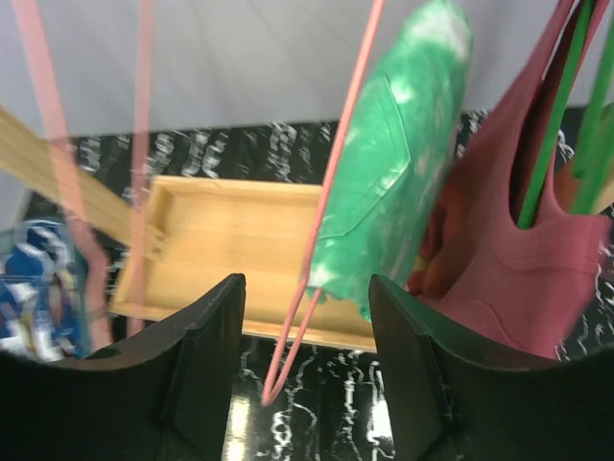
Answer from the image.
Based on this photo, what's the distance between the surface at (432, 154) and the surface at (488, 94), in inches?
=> 18 in.
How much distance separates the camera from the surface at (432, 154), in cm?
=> 28 cm.
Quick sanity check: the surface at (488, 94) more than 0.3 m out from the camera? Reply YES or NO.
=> YES.
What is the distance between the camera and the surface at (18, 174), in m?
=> 0.38 m.
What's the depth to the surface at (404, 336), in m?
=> 0.09 m.
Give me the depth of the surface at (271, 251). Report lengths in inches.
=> 24 in.
